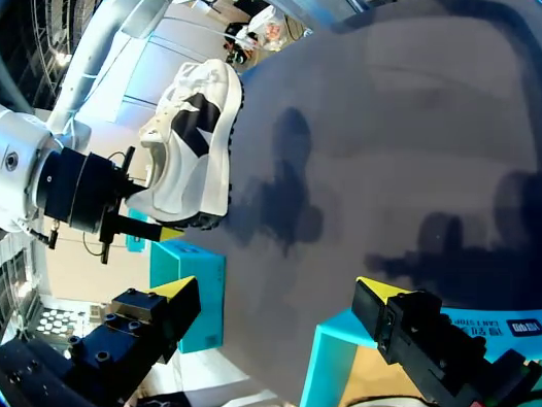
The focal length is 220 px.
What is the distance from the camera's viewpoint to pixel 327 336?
21.5 centimetres

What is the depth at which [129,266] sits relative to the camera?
6.946ft

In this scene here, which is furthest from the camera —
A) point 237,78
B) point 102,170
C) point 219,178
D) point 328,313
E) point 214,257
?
point 214,257

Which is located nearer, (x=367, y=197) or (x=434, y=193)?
(x=434, y=193)

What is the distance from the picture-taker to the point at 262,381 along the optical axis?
16.99 inches

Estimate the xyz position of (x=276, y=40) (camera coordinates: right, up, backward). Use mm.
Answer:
(46, 1687, -1802)

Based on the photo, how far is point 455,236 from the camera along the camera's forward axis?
0.219 meters

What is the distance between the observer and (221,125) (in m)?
0.273

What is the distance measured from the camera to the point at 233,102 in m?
0.278

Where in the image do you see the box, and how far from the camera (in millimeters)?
[325,379], 220 millimeters

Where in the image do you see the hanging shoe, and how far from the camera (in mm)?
(191, 148), 243 mm

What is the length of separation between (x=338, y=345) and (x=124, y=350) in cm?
27.7

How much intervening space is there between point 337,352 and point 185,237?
735 millimetres

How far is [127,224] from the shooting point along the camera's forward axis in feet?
0.688

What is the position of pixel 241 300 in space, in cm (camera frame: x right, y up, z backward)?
(-7.8, -25.3, -52.7)

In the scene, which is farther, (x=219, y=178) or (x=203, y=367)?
(x=203, y=367)

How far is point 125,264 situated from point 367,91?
2.733m

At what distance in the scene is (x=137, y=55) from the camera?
127.4cm

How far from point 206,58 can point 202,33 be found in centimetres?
41.4
